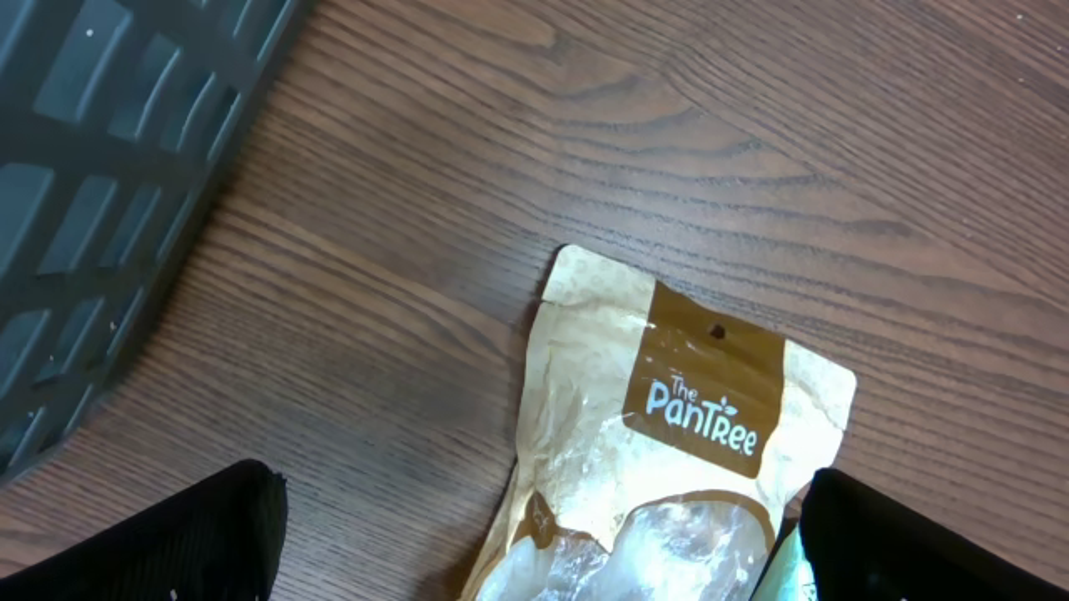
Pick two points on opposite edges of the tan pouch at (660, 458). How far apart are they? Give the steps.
Physical span: about 12.5 cm
Edge pixels: (519, 422), (794, 494)
Apparent span = sqrt((794 - 519)^2 + (494 - 422)^2) = 284 px
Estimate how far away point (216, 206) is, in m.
0.220
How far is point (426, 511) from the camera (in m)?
0.240
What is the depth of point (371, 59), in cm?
22.2
